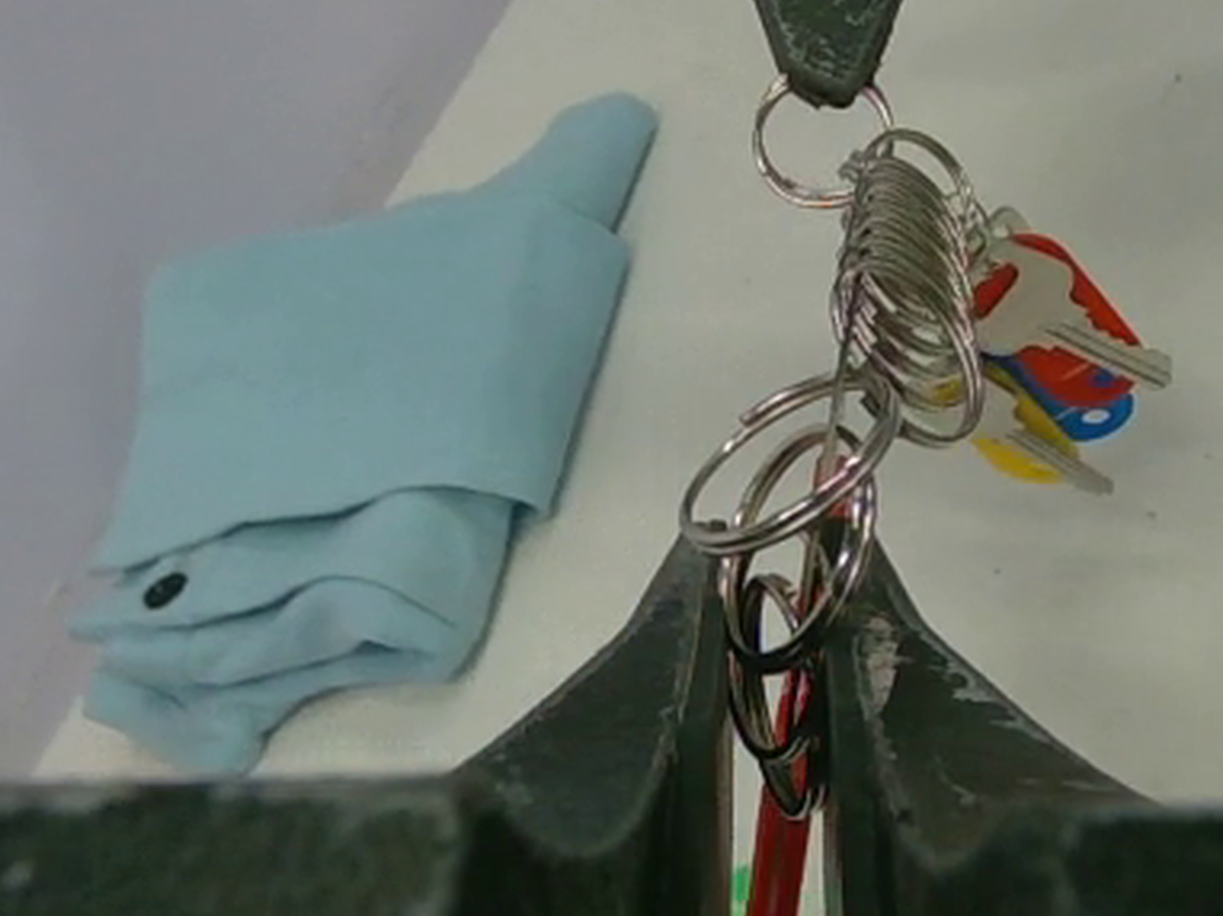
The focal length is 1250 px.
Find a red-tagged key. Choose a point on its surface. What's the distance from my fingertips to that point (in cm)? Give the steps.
Where the fingertips would meet: pixel (781, 547), depth ~ 14.9 cm
Red-tagged key: pixel (1048, 321), depth ~ 23.1 cm
Ahead = object depth - fingertip depth = 23.1 - 14.9 = 8.2 cm
Right of the fingertips ~ 4.8 cm
Down from the fingertips ~ -3.1 cm
Distance = sqrt(ahead**2 + right**2 + down**2) = sqrt(8.2**2 + 4.8**2 + (-3.1)**2) = 10.0 cm
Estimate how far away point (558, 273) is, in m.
0.494
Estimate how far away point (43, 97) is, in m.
0.606
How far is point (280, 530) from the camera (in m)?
0.479
